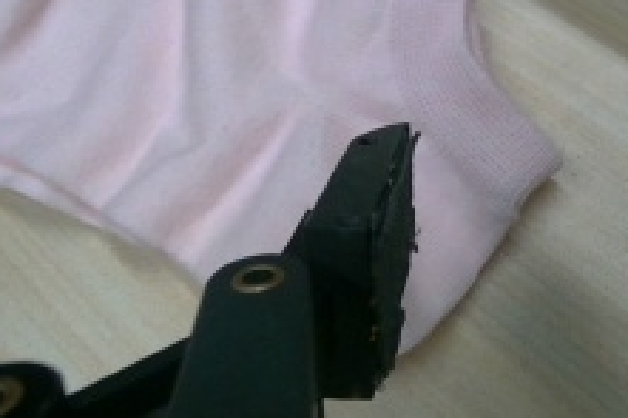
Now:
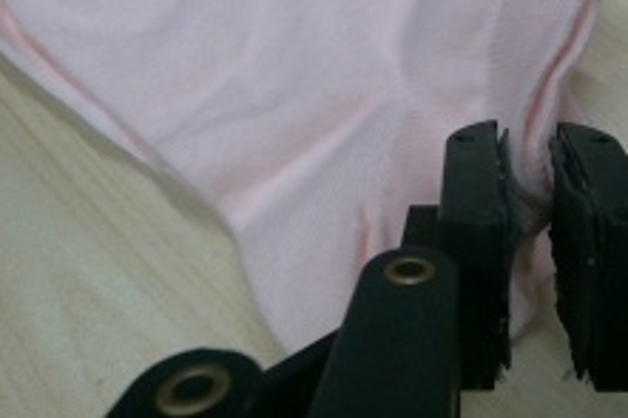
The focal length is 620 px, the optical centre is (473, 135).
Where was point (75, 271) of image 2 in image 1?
[4, 345]
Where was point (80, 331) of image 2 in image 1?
hidden
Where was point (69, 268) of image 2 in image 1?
out of view
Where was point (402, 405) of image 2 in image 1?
on the gripper
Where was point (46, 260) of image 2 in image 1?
out of view
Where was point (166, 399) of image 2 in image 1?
on the gripper
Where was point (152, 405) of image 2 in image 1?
on the gripper
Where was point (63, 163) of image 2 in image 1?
out of view
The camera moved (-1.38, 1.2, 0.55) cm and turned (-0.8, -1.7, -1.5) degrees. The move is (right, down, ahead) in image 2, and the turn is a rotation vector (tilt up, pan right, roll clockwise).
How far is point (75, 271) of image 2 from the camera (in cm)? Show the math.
Same point in image 1: (4, 345)
Lens distortion: small
With the camera's turn undone = (4, 345) rotated by (0.8, 1.7, 1.5) degrees = (29, 319)
Disparity in y = 319 - 271 = 48 px
Pixels from centre = 319 - 135 = 184 px
Depth = (focal length × move down - pixels from centre × move ahead) / disparity = (620 × 1.2 - 184 × 0.55) / 48 = (744 - 101.2) / 48 = 642.8 / 48 = 13.4 cm
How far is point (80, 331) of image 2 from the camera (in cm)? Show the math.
Same point in image 1: hidden, so can't triangulate
Estimated depth ≈ 12.4 cm
